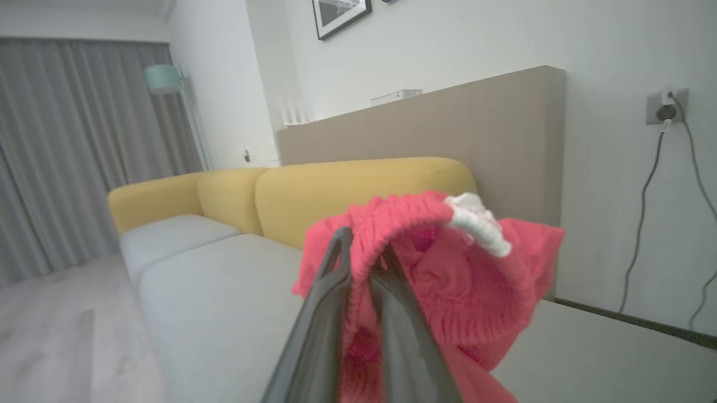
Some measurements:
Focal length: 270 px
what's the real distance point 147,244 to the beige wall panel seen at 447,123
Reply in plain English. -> I'd say 5.7 ft.
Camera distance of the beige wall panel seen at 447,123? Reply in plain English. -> Close to 3.1 ft.
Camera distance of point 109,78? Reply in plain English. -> About 8.7 ft from the camera.
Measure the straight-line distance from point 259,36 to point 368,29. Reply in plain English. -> approx 2.5 ft
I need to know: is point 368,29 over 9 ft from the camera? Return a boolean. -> false
